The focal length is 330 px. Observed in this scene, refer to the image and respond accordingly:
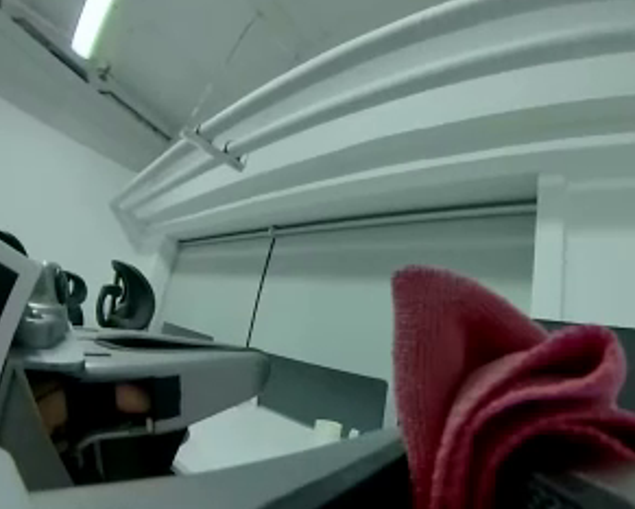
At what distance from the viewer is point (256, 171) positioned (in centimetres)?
213.1

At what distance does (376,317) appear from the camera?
1.495 m

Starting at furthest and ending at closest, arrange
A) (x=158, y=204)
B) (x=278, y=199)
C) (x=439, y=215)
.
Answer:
(x=158, y=204), (x=278, y=199), (x=439, y=215)

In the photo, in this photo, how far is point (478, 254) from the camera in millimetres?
1225

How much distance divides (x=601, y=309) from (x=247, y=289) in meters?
2.094

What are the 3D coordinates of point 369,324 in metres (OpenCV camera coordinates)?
(0.231, 0.325, 1.509)

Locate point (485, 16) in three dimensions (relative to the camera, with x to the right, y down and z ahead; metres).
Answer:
(0.399, -0.666, 0.705)

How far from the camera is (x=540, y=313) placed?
80.5 cm

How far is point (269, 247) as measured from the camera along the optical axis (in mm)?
2357

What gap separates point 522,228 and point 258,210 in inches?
64.81

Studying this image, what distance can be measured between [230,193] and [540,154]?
6.802ft

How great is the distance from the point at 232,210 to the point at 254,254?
0.356m

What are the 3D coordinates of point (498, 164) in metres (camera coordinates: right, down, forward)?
(0.664, -0.356, 1.094)

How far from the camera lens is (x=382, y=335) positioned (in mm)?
1431

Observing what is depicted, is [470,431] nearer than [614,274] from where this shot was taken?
Yes

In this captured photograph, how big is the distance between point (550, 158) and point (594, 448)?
1229 millimetres

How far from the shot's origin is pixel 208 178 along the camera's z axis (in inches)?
107.57

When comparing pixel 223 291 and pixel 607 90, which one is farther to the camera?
pixel 223 291

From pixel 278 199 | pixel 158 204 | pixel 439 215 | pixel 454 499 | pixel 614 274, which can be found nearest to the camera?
pixel 454 499

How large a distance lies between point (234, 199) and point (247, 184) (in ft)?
1.047

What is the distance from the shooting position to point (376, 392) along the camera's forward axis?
1054mm

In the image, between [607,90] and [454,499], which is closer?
[454,499]

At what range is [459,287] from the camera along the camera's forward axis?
0.090m
